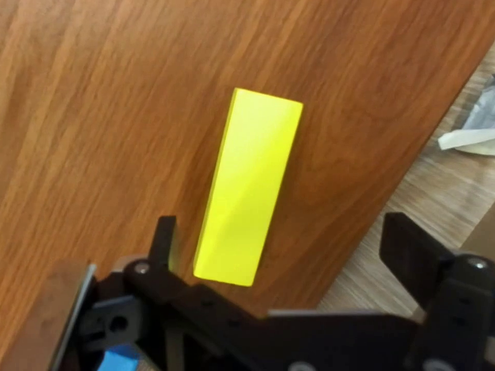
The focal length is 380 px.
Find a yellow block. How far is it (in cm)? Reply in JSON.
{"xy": [264, 115], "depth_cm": 16.0}
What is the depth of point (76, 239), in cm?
19.2
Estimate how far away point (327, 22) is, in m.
0.168
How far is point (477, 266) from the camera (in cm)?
10.8
